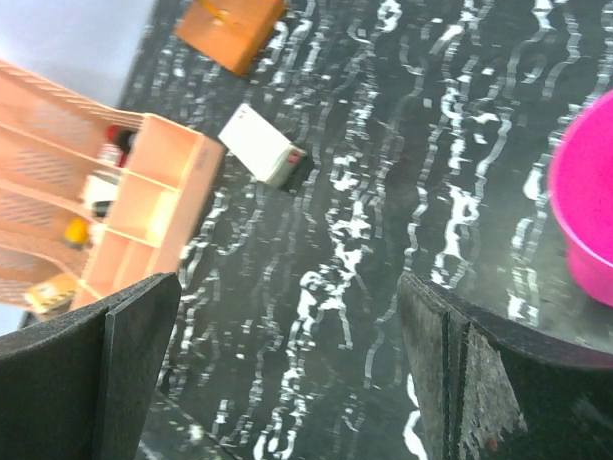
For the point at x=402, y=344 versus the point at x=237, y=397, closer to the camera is the point at x=402, y=344.
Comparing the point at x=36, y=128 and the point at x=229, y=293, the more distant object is the point at x=36, y=128.
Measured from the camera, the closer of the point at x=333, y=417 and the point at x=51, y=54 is the point at x=333, y=417.
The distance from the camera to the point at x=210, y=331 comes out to 48.1 cm.
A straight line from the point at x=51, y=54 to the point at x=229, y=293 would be 58.5 cm long.
